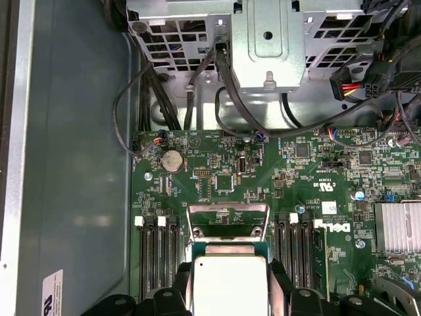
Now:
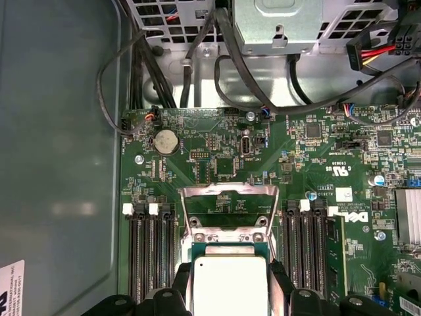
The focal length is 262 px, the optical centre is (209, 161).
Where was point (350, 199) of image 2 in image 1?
[335, 212]
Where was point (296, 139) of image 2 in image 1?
[287, 159]
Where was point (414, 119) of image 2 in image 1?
[391, 141]
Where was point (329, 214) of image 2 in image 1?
[315, 226]
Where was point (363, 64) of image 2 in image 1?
[344, 95]
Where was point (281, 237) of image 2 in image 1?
[273, 246]
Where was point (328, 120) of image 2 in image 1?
[316, 142]
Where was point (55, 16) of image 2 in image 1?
[82, 65]
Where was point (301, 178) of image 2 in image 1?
[291, 193]
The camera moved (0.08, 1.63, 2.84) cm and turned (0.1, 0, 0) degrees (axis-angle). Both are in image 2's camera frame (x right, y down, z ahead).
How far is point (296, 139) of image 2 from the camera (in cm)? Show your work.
In image 1: (287, 159)
Lens distortion: small
Corrected for the turn = (287, 159) rotated by (-0.1, 0, 0) degrees = (287, 159)
Parallax in y = 159 - 139 = 20 px
Pixels from centre = 159 - 161 = -2 px
Depth = (focal length * move down - pixels from centre * move ahead) / parallax = (262 * 1.63 - (-2) * 2.84) / 20 = (427.06 - (-5.68)) / 20 = 432.74 / 20 = 21.6 cm
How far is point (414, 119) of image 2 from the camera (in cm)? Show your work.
In image 1: (391, 141)
Lens distortion: small
Corrected for the turn = (391, 141) rotated by (-0.1, 0, 0) degrees = (391, 141)
Parallax in x = 391 - 414 = -23 px
Pixels from centre = 391 - 209 = 182 px
Depth = (focal length * move right - pixels from centre * move ahead) / parallax = (262 * 0.08 - 182 * 2.84) / (-23) = (20.96 - 516.88) / (-23) = -495.92 / (-23) = 21.6 cm
